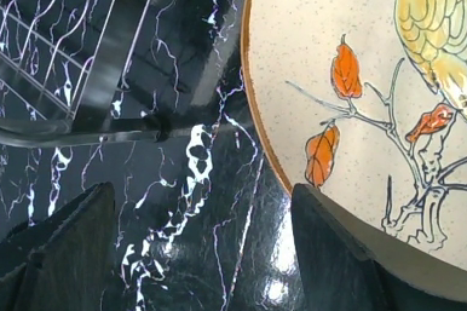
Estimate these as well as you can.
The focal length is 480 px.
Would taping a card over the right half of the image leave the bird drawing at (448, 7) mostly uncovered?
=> no
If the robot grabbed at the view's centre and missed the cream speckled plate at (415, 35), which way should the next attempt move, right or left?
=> right
